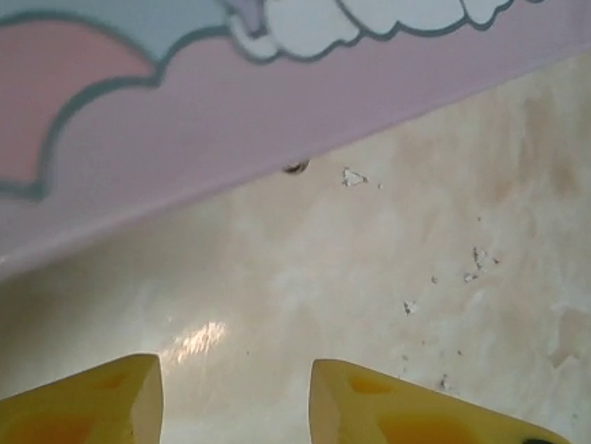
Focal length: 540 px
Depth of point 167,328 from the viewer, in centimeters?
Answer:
around 12.9 cm
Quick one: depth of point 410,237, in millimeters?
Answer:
around 193 mm
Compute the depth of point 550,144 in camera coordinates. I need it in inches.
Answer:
around 10.5 in
